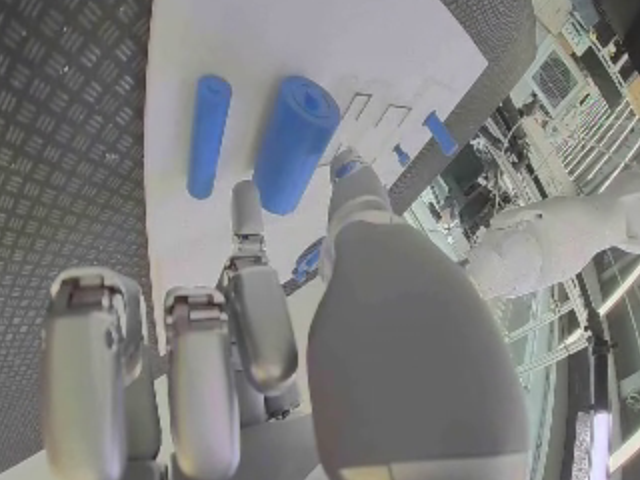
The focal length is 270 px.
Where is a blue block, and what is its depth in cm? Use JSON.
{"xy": [213, 97], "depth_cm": 9.2}
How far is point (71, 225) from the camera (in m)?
0.102
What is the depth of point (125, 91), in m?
0.081
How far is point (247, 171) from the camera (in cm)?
16.6
